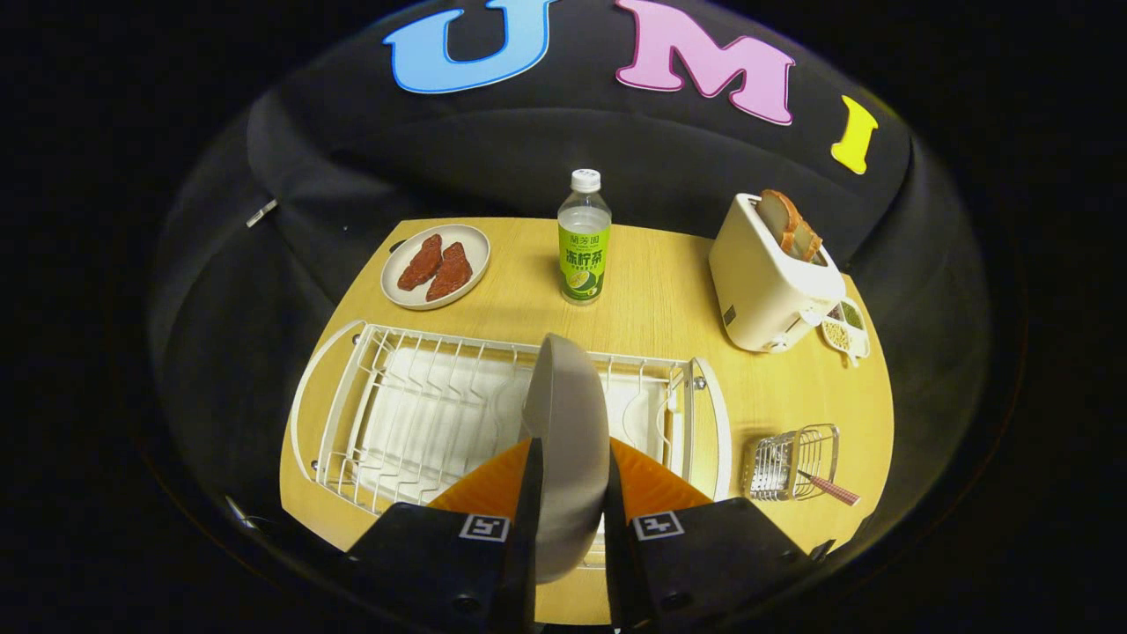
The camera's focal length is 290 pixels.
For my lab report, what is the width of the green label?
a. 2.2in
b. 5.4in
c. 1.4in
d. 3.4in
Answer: a.
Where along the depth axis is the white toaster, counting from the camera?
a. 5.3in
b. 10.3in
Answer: b.
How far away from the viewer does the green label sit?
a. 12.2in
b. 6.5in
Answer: a.
